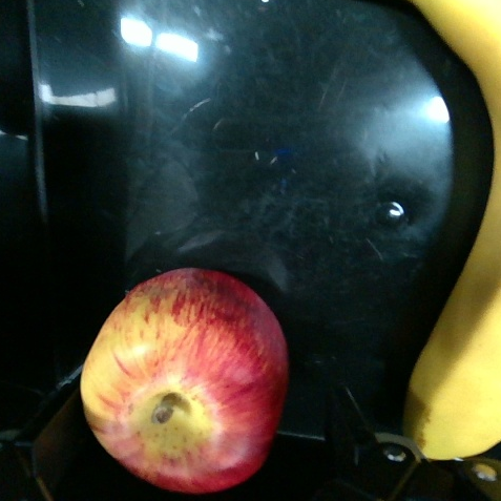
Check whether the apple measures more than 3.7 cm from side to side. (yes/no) yes
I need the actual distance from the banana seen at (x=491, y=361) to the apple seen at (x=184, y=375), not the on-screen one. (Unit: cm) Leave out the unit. 9.9
